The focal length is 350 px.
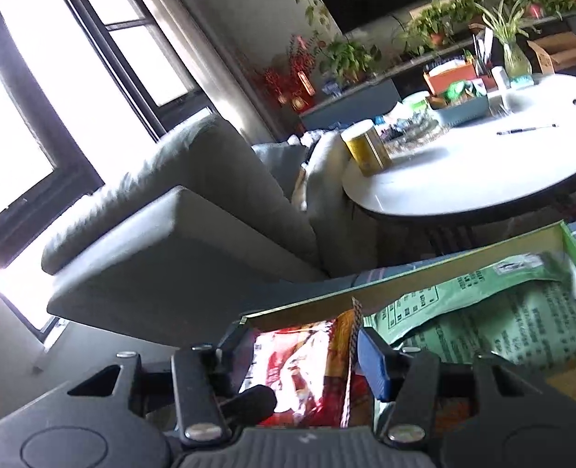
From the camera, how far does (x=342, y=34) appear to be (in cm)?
203.9

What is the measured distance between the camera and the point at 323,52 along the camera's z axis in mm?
2063

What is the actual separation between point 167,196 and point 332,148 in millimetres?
546

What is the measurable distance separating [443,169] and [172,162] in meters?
0.524

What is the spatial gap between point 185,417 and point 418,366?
58 millimetres

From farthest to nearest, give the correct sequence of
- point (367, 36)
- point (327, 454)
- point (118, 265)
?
1. point (367, 36)
2. point (118, 265)
3. point (327, 454)

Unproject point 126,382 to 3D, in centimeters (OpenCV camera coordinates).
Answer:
(-3.8, 3.4, 7.0)

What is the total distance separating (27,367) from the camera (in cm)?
77.3

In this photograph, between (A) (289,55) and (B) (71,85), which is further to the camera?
(A) (289,55)

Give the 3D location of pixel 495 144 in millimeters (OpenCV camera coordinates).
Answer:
(434, -196, 619)

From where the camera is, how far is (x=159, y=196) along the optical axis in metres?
0.522

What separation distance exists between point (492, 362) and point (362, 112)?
7.251ft

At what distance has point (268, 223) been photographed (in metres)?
0.598

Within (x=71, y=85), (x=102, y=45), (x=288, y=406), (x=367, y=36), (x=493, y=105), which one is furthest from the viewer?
(x=367, y=36)

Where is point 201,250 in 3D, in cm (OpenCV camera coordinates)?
(-11.9, 2.1, 46.6)

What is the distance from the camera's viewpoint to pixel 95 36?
4.869 ft

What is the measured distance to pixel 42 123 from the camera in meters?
1.118

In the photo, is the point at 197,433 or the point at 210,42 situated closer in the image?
the point at 197,433

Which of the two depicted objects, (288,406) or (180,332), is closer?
(288,406)

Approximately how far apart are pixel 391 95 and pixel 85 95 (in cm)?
175.7

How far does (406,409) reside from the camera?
6.1 cm

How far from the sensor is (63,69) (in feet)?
4.332

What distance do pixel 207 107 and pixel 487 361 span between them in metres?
2.338
